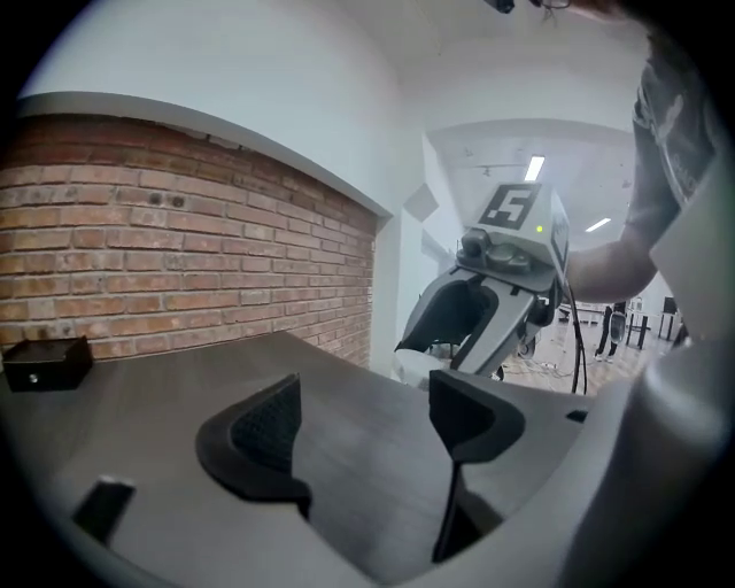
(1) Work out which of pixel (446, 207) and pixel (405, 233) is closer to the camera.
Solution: Pixel (405, 233)
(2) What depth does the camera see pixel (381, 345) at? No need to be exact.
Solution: 123 cm
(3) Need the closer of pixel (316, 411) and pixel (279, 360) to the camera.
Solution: Pixel (316, 411)
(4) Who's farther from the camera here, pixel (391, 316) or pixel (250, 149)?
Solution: Pixel (391, 316)
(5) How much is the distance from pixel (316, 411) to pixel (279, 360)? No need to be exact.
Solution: 23 cm
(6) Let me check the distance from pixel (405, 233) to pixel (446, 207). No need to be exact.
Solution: 206 cm
